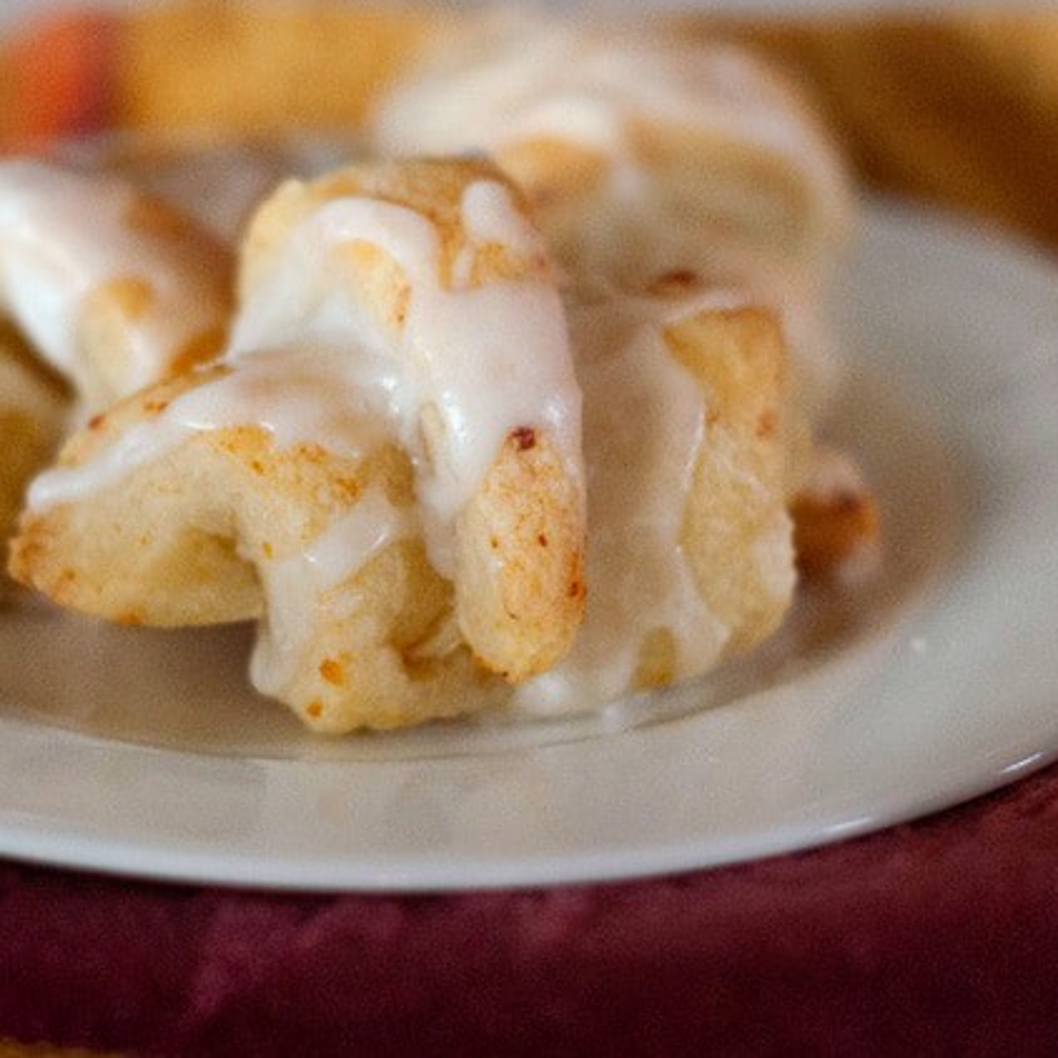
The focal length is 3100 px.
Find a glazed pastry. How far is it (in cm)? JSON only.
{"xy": [349, 457], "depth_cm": 31.5}
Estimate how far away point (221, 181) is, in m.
0.37
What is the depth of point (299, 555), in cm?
31.7
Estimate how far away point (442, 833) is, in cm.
29.5
